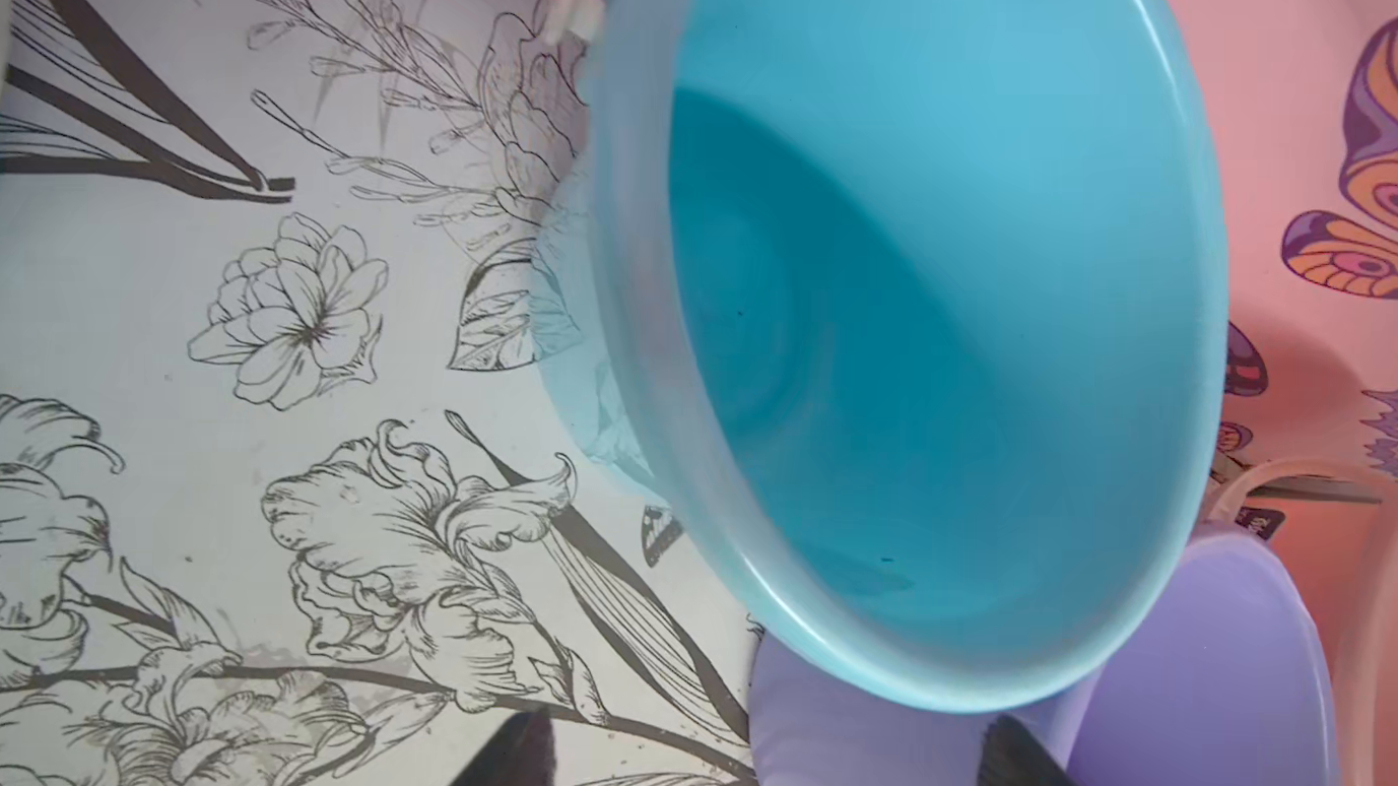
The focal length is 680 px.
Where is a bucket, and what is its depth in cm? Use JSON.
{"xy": [927, 20], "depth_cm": 20.4}
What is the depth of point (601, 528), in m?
0.301
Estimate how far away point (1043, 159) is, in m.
0.223
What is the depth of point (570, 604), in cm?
29.3
